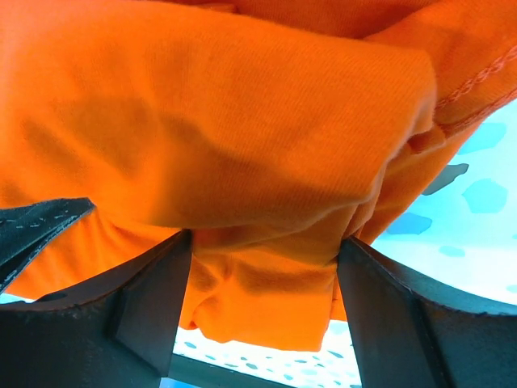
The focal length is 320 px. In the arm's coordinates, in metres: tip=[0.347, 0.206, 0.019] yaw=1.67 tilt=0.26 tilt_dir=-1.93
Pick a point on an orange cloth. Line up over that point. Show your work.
Orange cloth: at (277, 128)
Spot straight below the gripper: (261, 237)
Gap right in the picture ≈ 0.010 m
Gap up in the picture ≈ 0.071 m
Picture right, in the arm's axes = (cos(yaw), sin(yaw)) = (cos(1.67), sin(1.67)) = (-0.099, 0.995)
Picture up, in the arm's axes = (-sin(yaw), cos(yaw)) = (-0.995, -0.099)
Move = gap right × picture right + gap up × picture up = 0.010 × (-0.099, 0.995) + 0.071 × (-0.995, -0.099) = (-0.072, 0.003) m
Goal = tip + move = (0.347, 0.206) + (-0.072, 0.003) = (0.275, 0.209) m
Distance to move = √((-0.072)² + 0.003²) = 0.072 m
Lined up before moving (within 0.02 m)? 0.072 ≥ 0.02, so no
